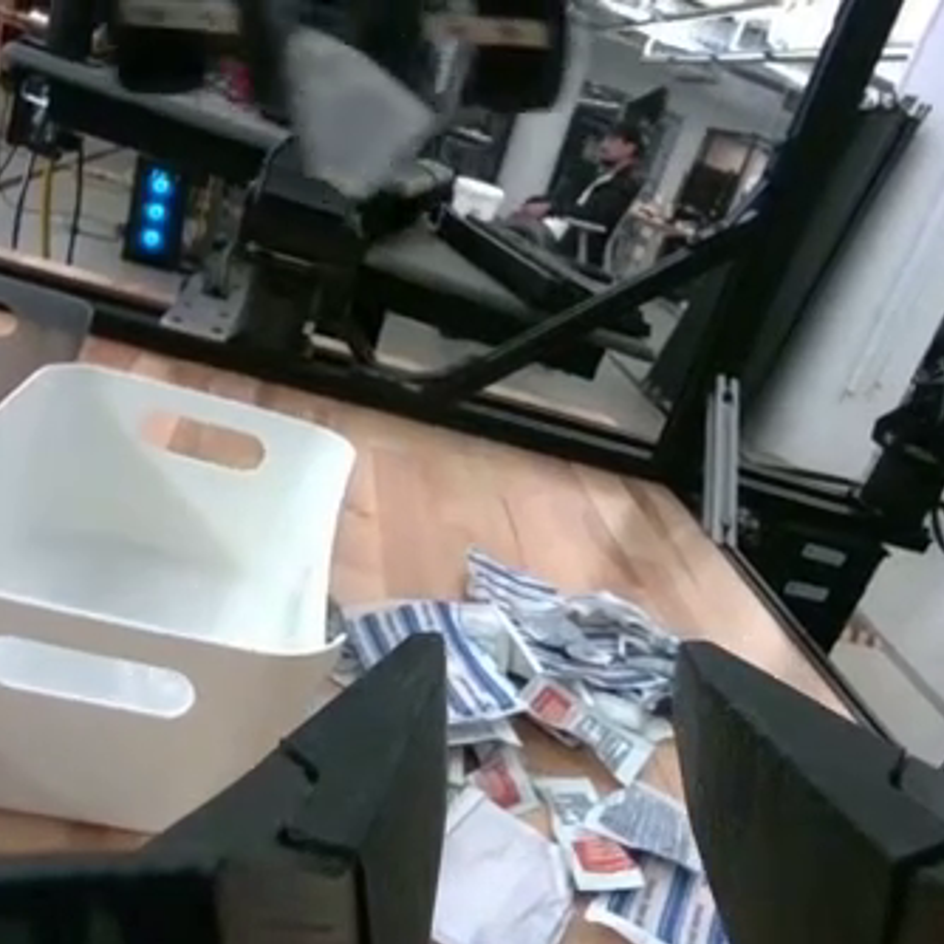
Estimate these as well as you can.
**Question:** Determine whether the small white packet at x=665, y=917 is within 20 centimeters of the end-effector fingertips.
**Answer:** no

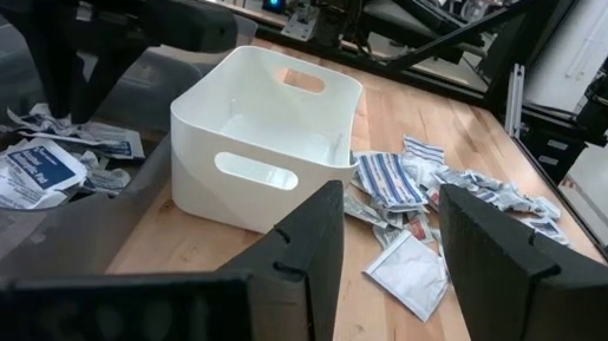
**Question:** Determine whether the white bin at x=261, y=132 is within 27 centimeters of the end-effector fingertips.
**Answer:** no

